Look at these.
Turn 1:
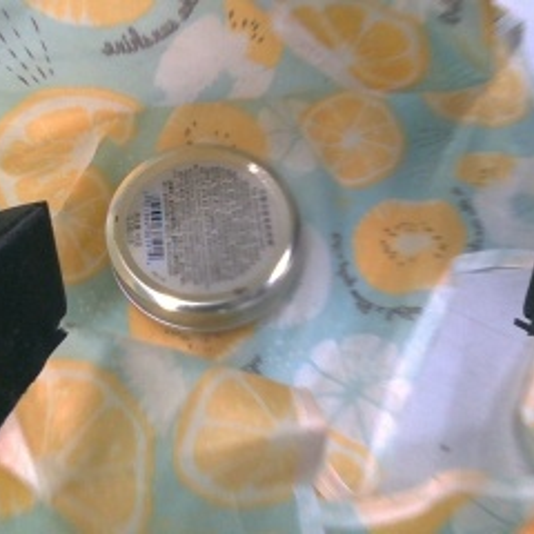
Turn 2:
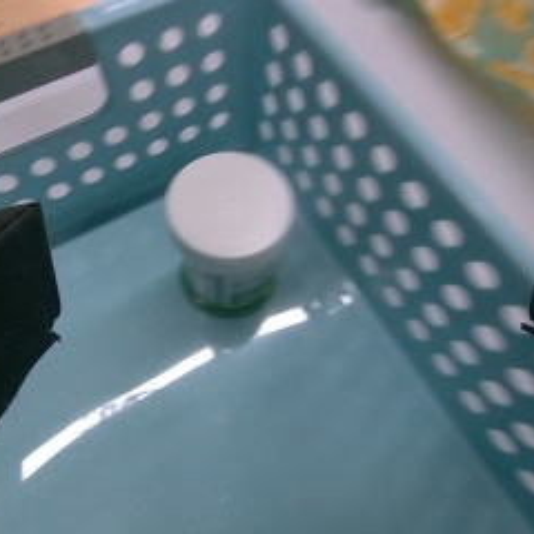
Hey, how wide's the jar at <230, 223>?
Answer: Side to side, the width of the jar at <230, 223> is about 3.6 cm.
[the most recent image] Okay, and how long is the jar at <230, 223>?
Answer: The longest visible dimension of the jar at <230, 223> is 5.9 cm.
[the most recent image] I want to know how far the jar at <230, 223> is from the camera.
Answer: The estimated depth of the jar at <230, 223> from the camera is 15.0 cm.
